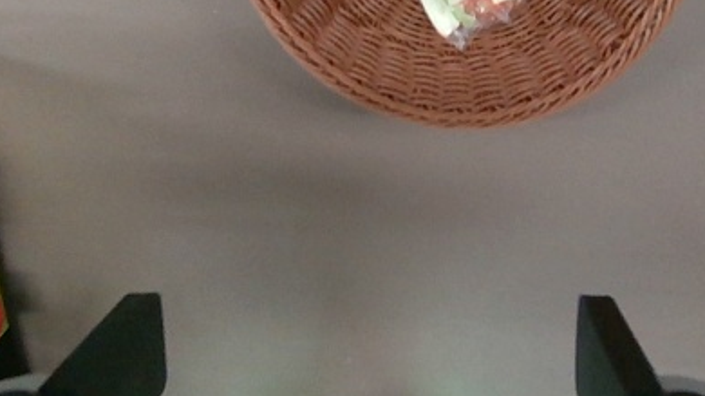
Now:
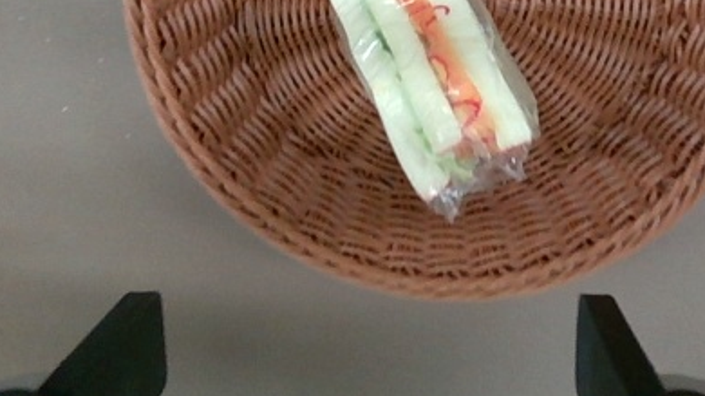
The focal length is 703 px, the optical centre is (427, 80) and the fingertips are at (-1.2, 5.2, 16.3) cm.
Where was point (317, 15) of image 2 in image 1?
out of view
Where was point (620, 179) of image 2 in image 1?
[585, 42]
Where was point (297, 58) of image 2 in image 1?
out of view
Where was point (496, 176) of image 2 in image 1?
[491, 19]
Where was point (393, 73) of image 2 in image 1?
out of view
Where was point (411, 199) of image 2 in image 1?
[429, 59]
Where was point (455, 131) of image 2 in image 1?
out of view
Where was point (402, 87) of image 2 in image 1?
out of view
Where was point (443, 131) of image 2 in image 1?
out of view
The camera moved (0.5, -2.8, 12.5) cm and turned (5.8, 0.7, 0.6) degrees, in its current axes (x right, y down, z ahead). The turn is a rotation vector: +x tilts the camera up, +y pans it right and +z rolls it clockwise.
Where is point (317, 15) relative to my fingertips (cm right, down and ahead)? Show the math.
Match in image 1: out of view, so can't triangulate
Estimated depth: about 34.6 cm
Right of the camera = (x - centre x) * depth / focal length = (317 - 427) * 34.6 / 703 = -5.4 cm
Down from the camera = (y - centre y) * depth / focal length = (15 - 80) * 34.6 / 703 = -3.2 cm
From the fingertips = (right, down, depth) - fingertips = (-5.4, -3.2, 34.6) - (-1.2, 5.2, 16.3) = (-4.2, -8.4, 18.3) cm
Would closing now pinch that exact spot? no
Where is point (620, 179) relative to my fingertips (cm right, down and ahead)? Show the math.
Match in image 1: (585, 42)
Lens distortion: small
Corrected for the turn = (585, 42) rotated by (-5.8, -0.7, -0.6) degrees = (576, 112)
Parallax in y = 112 - 179 = -67 px
Pixels from centre = 112 - 80 = 32 px
Depth = (focal length * move down - pixels from centre * move ahead) / parallax = (703 * (-2.8) - 32 * 12.5) / (-67) = (-1968.4 - 400) / (-67) = -2368.4 / (-67) = 35.3 cm
Right of the camera = (x - centre x) * depth / focal length = (620 - 427) * 35.3 / 703 = 9.7 cm
Down from the camera = (y - centre y) * depth / focal length = (179 - 80) * 35.3 / 703 = 5.0 cm
From the fingertips = (right, down, depth) - fingertips = (9.7, 5.0, 35.3) - (-1.2, 5.2, 16.3) = (10.9, -0.2, 19.0) cm
Would closing now pinch that exact spot? no
